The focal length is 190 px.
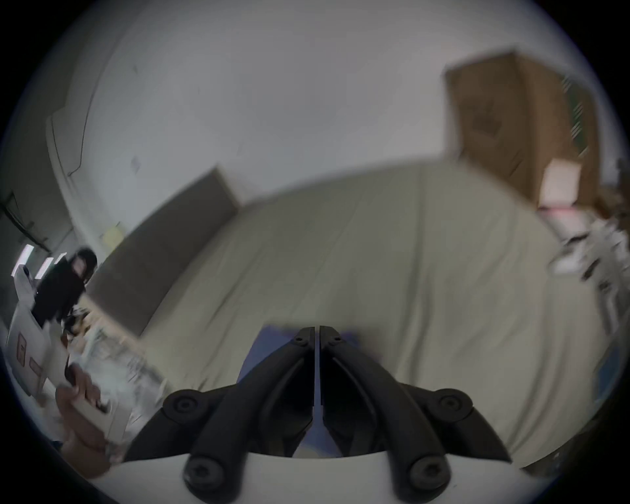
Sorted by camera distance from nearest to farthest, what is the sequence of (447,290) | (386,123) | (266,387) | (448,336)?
(266,387)
(448,336)
(447,290)
(386,123)

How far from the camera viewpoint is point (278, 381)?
2.38 inches

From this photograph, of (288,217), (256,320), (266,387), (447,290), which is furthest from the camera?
(288,217)

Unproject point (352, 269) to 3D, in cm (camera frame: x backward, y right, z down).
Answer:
(-37.0, 7.7, 3.5)

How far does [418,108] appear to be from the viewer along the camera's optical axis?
0.640 m

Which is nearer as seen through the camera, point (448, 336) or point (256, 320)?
point (448, 336)

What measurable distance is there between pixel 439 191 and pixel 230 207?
118.4cm

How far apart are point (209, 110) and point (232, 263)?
1.074 metres

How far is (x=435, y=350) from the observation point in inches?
7.77

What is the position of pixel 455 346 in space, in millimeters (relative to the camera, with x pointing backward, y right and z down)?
(-188, 194, 129)

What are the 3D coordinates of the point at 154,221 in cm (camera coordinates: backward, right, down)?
(-69.2, -79.8, -15.3)

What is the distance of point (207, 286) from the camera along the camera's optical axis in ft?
1.857

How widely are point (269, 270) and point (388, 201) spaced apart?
0.386 meters

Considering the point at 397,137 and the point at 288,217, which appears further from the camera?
the point at 397,137

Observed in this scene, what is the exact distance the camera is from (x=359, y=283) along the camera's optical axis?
338 millimetres

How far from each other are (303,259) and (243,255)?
0.853 ft

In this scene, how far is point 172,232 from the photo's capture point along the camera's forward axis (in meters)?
0.781

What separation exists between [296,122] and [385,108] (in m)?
0.473

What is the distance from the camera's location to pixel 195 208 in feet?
3.007

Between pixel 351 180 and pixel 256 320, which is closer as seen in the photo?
pixel 256 320

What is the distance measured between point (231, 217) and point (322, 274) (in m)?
0.870

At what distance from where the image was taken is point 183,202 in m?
0.852

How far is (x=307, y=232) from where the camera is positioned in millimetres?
542
